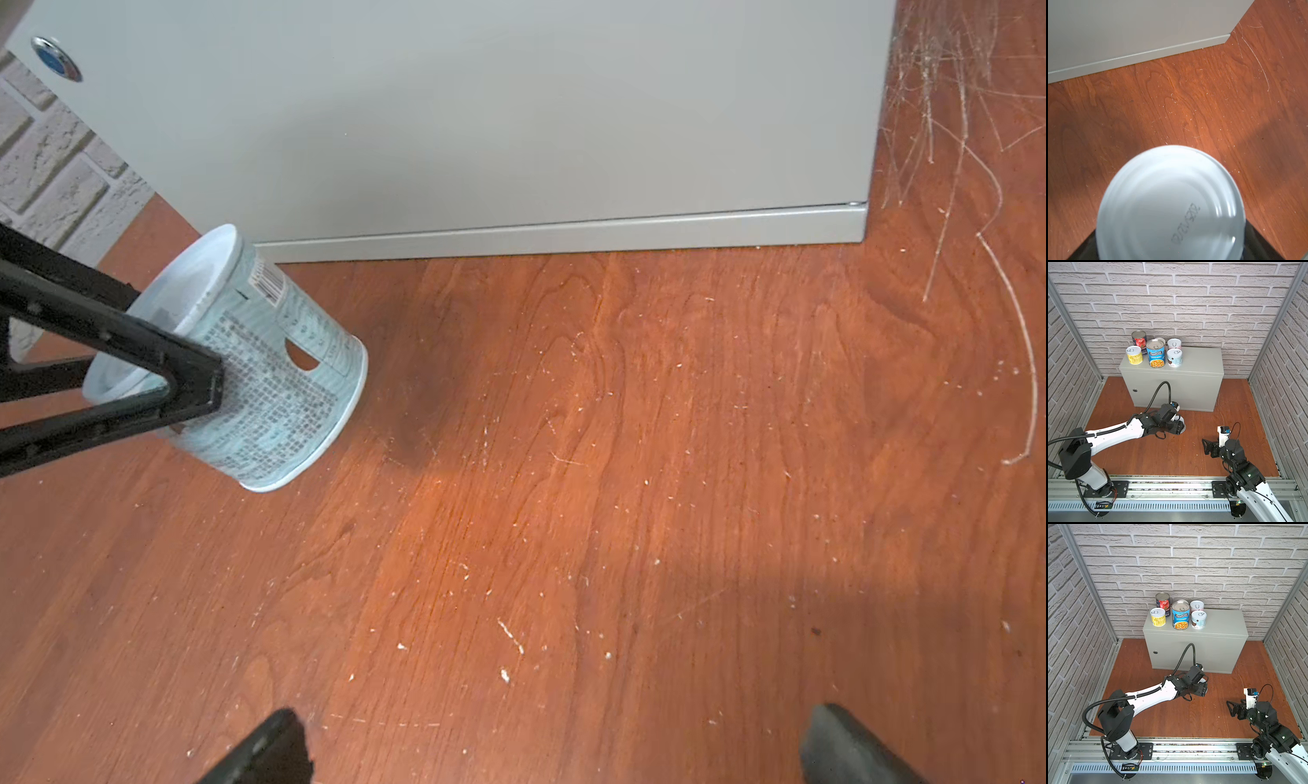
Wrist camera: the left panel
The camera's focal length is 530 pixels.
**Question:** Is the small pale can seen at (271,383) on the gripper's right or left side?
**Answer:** left

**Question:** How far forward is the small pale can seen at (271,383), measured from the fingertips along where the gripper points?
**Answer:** ~11.2 centimeters

